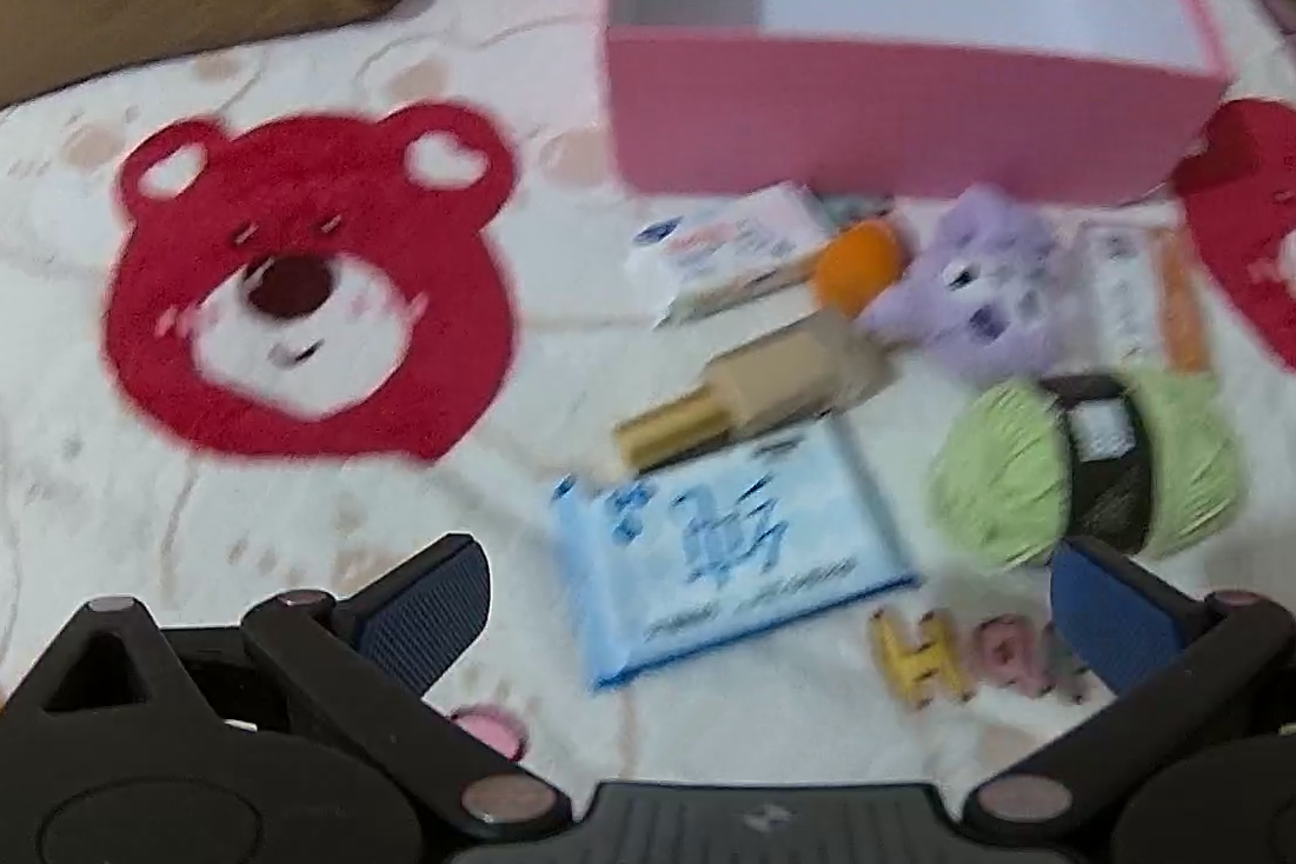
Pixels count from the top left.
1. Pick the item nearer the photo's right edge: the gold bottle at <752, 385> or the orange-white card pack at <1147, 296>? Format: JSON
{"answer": "the orange-white card pack"}
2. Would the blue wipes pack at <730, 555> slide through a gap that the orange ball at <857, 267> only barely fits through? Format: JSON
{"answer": "no"}
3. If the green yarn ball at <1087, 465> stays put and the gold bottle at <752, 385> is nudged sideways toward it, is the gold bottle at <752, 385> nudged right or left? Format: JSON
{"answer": "right"}
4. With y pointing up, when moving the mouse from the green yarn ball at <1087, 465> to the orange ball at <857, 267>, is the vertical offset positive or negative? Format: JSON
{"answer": "positive"}
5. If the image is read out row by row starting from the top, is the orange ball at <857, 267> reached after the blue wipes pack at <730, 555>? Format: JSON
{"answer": "no"}
